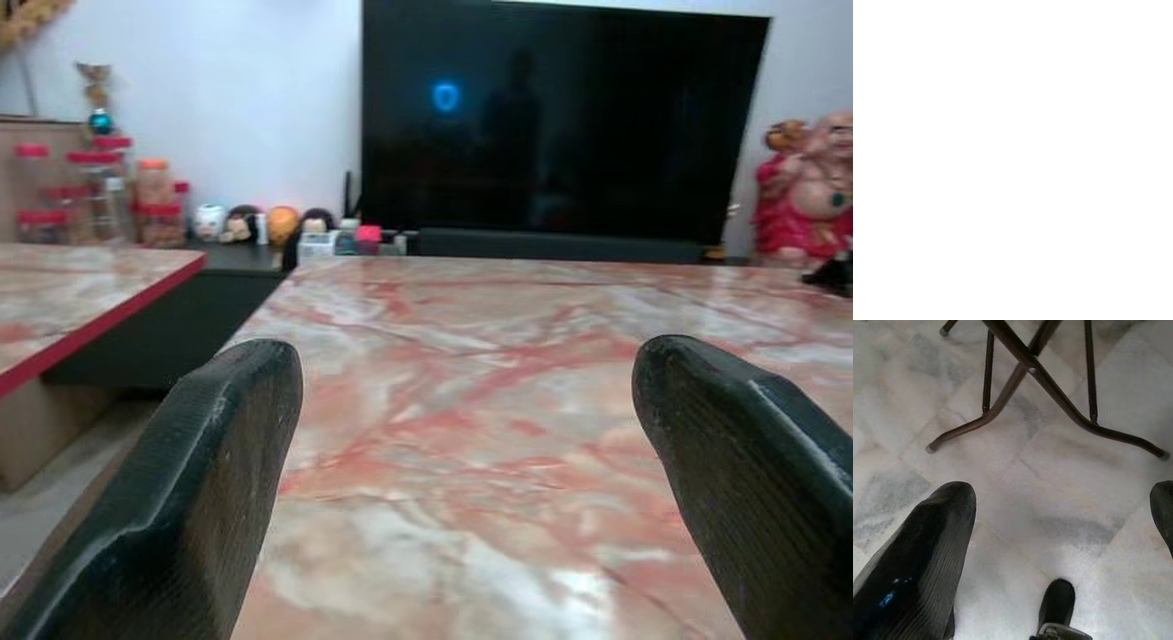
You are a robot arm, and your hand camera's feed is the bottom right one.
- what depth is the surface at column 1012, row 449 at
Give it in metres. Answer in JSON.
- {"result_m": 0.728}
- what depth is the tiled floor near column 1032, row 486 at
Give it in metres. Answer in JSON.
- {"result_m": 0.697}
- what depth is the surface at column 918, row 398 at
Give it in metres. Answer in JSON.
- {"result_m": 0.831}
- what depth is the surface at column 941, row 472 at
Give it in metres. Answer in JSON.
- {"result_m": 0.747}
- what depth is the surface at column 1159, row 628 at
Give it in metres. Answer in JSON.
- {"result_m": 0.581}
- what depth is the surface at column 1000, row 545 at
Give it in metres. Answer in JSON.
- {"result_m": 0.674}
